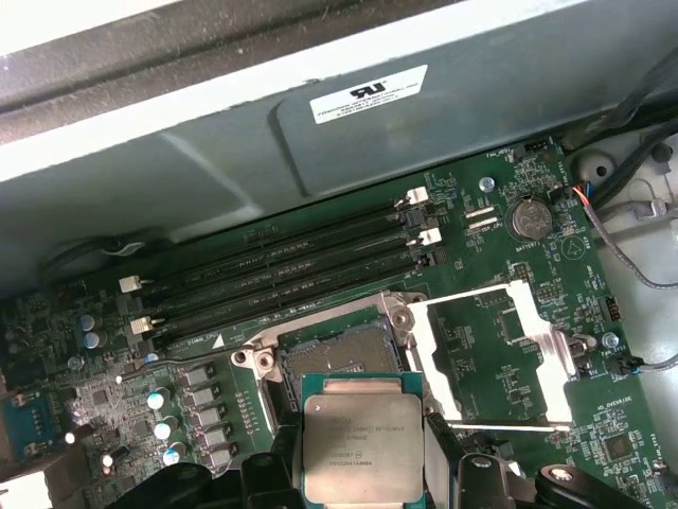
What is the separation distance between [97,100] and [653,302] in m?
0.269

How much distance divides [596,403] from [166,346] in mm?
220

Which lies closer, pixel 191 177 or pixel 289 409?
pixel 191 177

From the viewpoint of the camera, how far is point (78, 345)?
0.213m

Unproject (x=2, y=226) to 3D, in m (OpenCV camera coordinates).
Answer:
(-0.105, -0.010, 0.129)

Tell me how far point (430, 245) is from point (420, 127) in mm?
73

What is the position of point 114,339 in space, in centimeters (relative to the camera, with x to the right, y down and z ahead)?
(-11.5, 4.1, 21.3)

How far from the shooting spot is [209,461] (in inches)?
8.21

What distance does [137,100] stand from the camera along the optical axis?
0.217 feet

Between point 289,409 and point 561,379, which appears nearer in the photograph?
point 561,379

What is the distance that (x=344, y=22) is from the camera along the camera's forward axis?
6.6 centimetres

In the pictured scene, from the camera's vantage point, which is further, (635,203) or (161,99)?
(635,203)

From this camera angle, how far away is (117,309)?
213mm

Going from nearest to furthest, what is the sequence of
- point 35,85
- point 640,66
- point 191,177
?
point 35,85 → point 191,177 → point 640,66

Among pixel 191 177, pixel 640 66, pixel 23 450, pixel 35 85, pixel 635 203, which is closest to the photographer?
pixel 35 85

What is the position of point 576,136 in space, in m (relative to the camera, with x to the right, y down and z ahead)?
(0.116, -0.060, 0.203)

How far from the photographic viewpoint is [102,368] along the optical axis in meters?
0.212

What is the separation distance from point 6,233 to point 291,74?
0.125m

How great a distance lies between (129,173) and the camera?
11.7 cm

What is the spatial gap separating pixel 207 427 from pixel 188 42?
18.8 centimetres

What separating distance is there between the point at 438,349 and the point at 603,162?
13.9 cm

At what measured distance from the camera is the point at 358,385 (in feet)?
0.495

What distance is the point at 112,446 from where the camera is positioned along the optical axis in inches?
8.28
